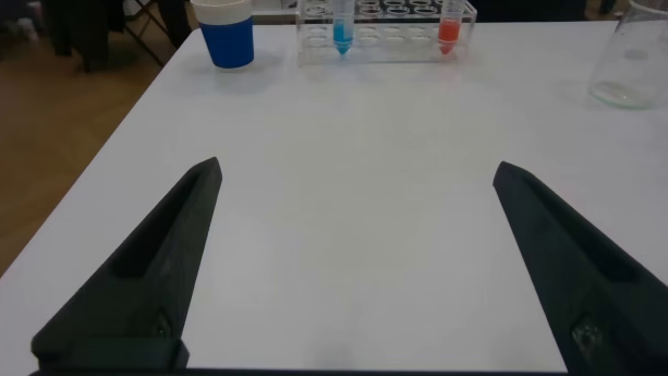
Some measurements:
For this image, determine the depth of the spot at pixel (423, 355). 21.7 cm
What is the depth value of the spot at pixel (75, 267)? 26.0 cm
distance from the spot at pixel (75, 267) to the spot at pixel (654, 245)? 44.4 cm
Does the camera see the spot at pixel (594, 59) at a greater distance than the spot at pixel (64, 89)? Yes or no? No
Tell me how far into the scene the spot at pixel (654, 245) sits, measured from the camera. 27.6 cm
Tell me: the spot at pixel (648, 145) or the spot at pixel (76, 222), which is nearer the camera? The spot at pixel (76, 222)
